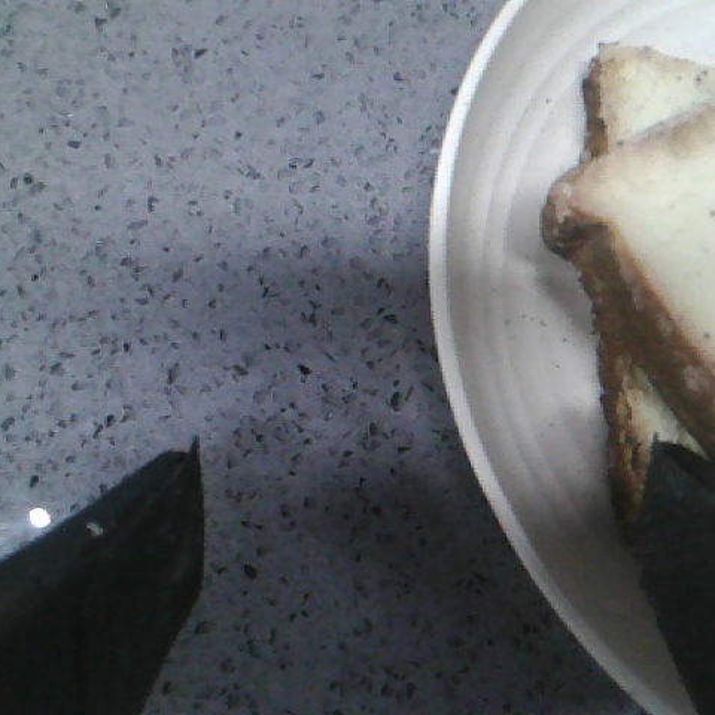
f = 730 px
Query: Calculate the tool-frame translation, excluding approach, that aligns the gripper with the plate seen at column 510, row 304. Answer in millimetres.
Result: It's 21 millimetres to the right and 21 millimetres up.
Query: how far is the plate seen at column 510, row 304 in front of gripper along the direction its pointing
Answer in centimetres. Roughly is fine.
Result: About 5 centimetres, forward only.
